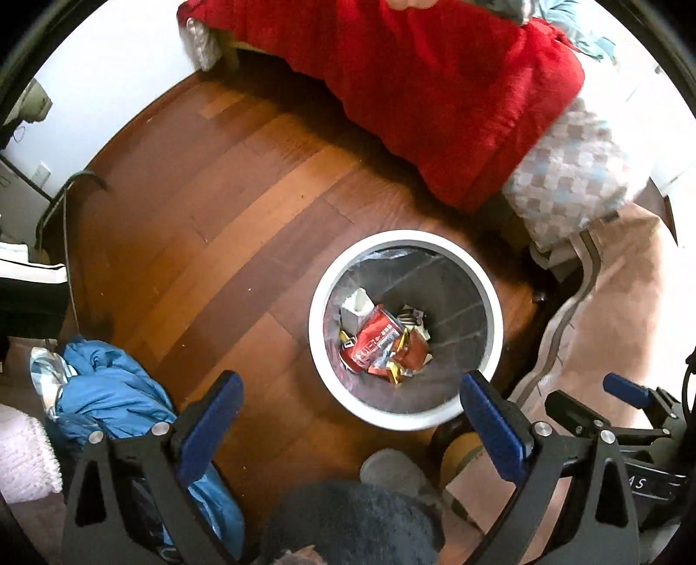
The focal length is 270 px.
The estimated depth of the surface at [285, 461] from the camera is 50.3 centimeters.
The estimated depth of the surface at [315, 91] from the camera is 77.6 centimeters.
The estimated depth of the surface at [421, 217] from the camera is 65.5 centimeters.
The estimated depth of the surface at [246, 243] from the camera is 62.2 centimeters.
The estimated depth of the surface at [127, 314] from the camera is 56.2 centimeters.
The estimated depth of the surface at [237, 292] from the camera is 59.1 centimeters.
